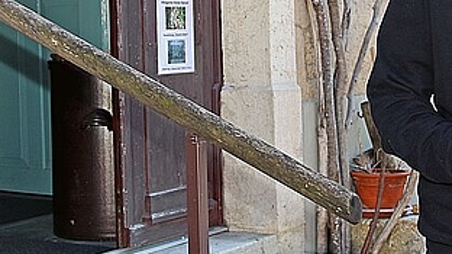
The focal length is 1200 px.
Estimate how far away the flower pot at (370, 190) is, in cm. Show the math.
Endpoints: (351, 174), (409, 174)
True span ≈ 25.2 cm
Apparent span = 409 − 351 = 58 px
Depth = focal length × true span ÷ apparent span = 1200 × 25.2 ÷ 58 = 521.4 cm
